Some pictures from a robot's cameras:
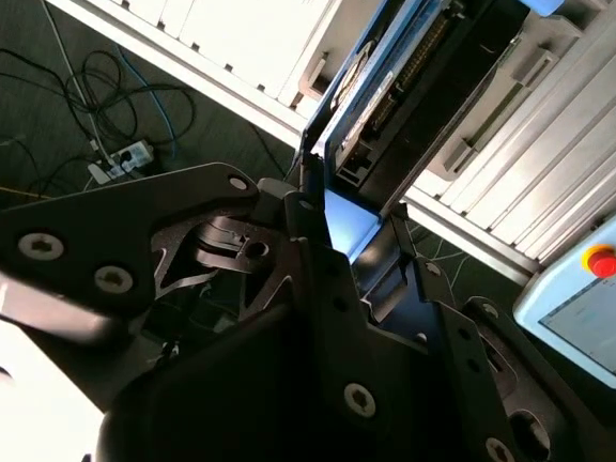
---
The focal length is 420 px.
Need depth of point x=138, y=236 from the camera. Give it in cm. 8.0cm
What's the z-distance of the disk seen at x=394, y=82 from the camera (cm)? 12.9cm
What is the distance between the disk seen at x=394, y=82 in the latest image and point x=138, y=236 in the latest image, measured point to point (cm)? 8.9cm
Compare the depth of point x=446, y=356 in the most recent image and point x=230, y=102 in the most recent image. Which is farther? Point x=230, y=102 in the most recent image
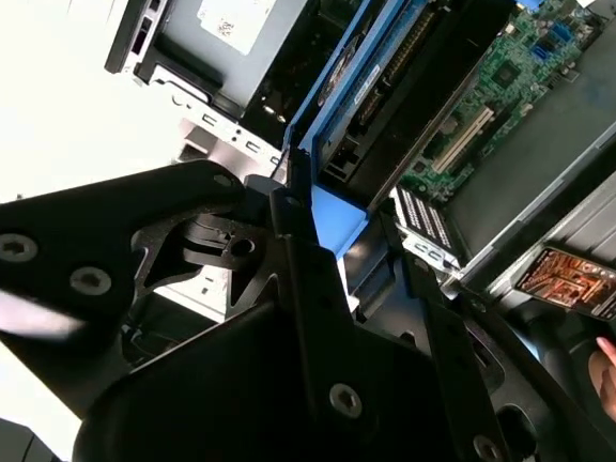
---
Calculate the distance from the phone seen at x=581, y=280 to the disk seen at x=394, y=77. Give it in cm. 55.6cm
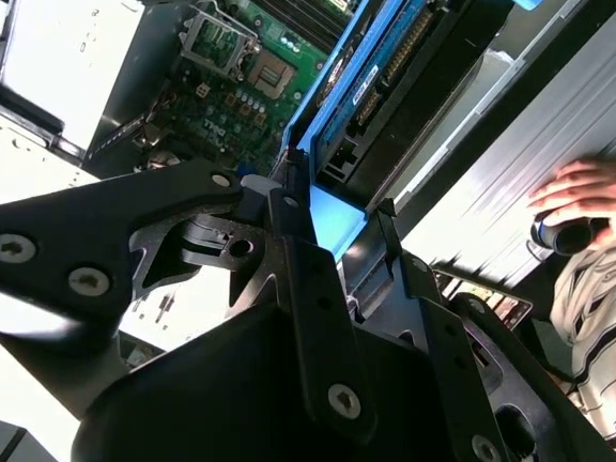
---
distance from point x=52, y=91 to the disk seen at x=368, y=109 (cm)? 29.1cm
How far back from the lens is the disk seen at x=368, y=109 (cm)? 14.0cm
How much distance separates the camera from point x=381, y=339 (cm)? 9.0cm
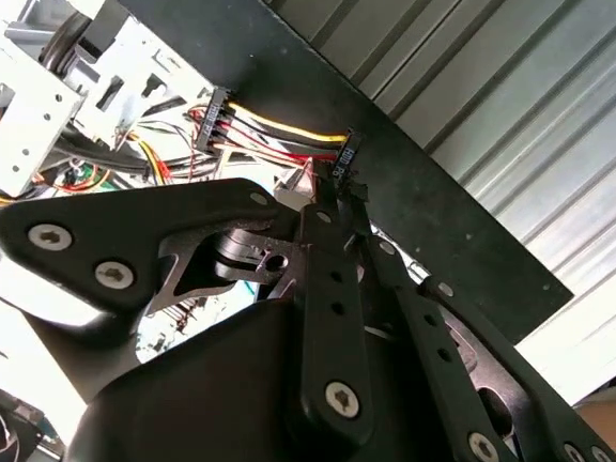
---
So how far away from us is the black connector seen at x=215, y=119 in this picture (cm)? 15.7cm
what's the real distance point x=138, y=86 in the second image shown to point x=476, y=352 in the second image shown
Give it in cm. 29.4cm
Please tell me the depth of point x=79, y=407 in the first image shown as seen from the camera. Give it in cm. 6.2cm
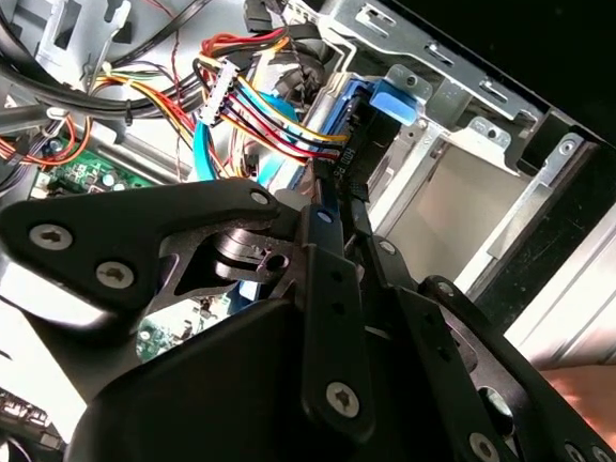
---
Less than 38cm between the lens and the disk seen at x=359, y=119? Yes
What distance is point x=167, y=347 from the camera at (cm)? 35.4cm
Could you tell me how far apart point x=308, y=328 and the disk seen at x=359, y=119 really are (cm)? 10.3cm
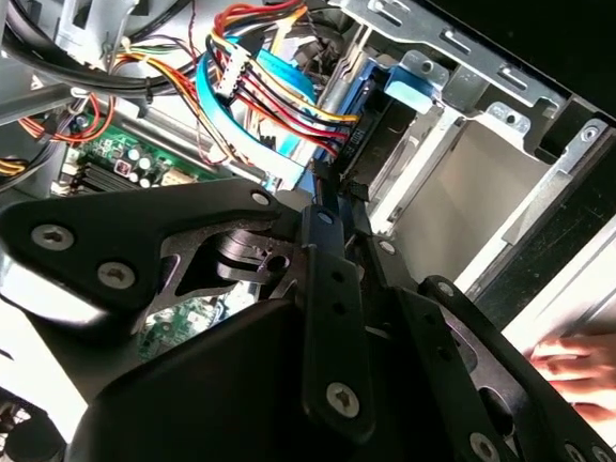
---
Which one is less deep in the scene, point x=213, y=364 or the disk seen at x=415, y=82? Point x=213, y=364
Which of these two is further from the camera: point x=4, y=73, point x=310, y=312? Point x=4, y=73
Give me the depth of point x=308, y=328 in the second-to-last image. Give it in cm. 7.5cm
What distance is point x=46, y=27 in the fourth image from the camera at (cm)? 17.7cm
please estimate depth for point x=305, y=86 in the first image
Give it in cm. 43.4cm
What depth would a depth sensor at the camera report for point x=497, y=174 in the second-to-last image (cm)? 19.9cm
